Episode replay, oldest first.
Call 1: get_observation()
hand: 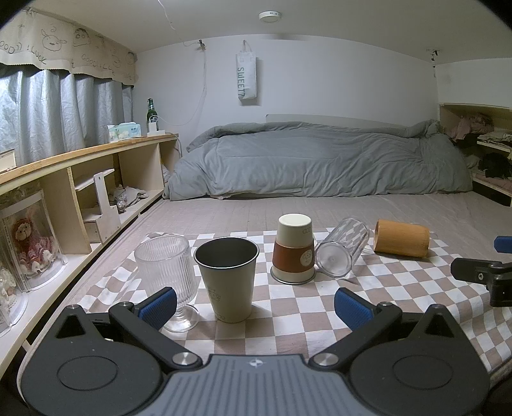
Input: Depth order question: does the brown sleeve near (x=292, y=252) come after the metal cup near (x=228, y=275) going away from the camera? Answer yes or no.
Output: yes
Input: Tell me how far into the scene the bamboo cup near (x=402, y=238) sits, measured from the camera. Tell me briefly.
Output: Somewhere near 427mm.
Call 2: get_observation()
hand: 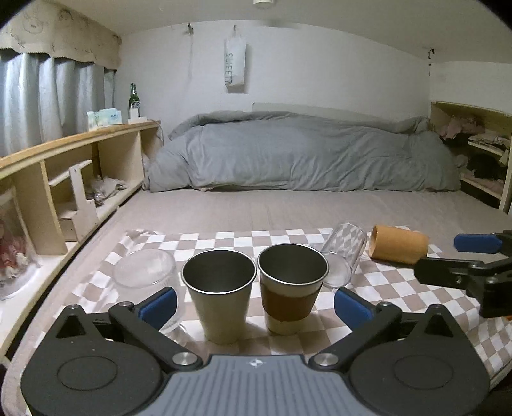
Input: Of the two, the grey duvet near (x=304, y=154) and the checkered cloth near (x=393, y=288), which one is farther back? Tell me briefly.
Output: The grey duvet is further.
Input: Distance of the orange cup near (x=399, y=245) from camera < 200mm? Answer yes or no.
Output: no
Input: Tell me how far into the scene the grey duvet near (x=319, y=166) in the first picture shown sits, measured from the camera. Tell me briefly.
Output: Estimated at 1128mm.
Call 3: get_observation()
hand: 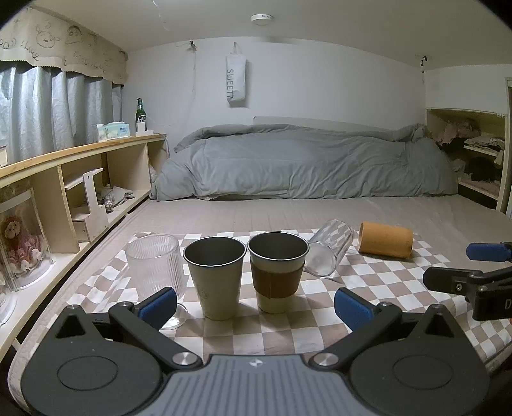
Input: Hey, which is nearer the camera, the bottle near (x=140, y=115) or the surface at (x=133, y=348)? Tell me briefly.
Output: The surface at (x=133, y=348) is closer to the camera.
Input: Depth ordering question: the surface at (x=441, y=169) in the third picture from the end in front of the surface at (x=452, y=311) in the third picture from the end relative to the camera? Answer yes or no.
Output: no
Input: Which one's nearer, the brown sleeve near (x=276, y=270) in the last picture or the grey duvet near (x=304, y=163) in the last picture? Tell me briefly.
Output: the brown sleeve
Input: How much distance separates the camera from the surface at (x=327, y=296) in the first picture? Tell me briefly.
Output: Roughly 367mm from the viewpoint.
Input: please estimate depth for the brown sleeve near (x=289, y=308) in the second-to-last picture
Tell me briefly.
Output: The depth is 266mm.
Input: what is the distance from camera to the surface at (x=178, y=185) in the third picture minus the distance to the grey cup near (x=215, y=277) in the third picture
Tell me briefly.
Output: Close to 783mm.
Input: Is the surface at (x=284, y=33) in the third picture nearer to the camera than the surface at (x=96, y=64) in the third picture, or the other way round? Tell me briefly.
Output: The surface at (x=96, y=64) in the third picture, it seems.
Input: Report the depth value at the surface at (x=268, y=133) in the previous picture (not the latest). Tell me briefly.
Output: Looks like 1131mm.
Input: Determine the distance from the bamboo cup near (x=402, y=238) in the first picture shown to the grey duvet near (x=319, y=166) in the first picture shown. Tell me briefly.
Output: I get 781mm.
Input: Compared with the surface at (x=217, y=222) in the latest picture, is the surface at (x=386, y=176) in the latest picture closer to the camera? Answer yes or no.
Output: no
